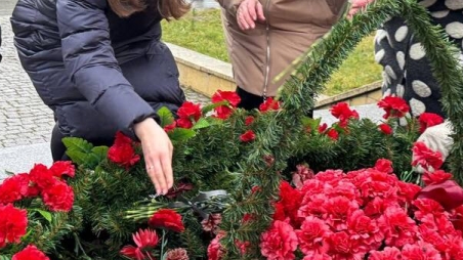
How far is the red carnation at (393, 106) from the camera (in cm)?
245.1
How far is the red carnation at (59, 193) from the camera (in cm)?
179.9
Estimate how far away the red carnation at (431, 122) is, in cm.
232.6
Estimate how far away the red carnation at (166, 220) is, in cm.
183.4
